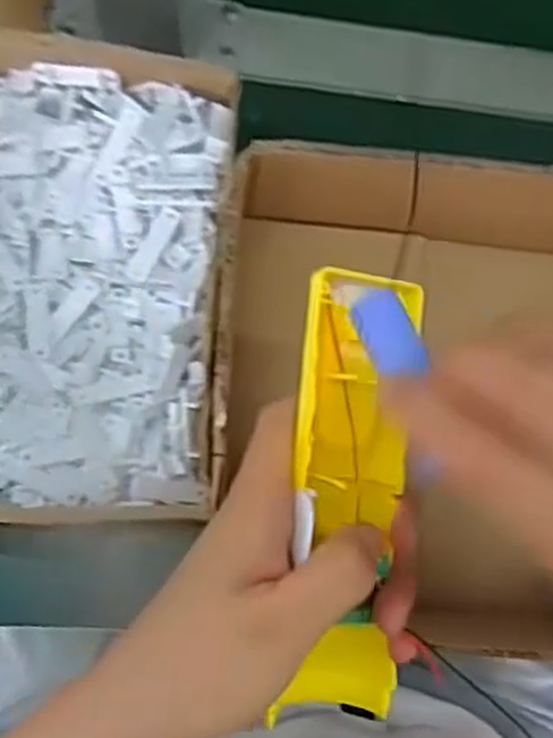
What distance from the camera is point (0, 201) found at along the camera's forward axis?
1.288ft

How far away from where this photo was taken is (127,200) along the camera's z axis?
1.297ft

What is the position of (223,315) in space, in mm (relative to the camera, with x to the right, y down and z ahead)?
(-21, -21, 355)

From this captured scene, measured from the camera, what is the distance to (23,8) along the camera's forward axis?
1.504 feet

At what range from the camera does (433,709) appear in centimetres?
43.1

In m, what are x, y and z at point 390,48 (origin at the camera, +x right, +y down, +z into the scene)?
(0.068, -0.180, 0.477)

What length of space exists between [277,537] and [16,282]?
20.4cm

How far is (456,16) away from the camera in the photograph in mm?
624

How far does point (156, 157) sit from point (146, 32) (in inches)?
3.20

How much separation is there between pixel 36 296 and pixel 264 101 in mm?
165

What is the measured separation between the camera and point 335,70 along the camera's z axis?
1.573 feet

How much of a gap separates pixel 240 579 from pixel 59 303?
0.666 ft

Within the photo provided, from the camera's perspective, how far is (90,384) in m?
0.38

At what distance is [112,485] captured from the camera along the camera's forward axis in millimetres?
351

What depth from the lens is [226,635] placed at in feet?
0.78

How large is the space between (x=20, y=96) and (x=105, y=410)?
0.15 m

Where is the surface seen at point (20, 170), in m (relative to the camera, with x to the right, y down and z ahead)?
(-0.115, -0.088, 0.394)

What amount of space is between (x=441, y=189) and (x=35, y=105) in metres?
0.20
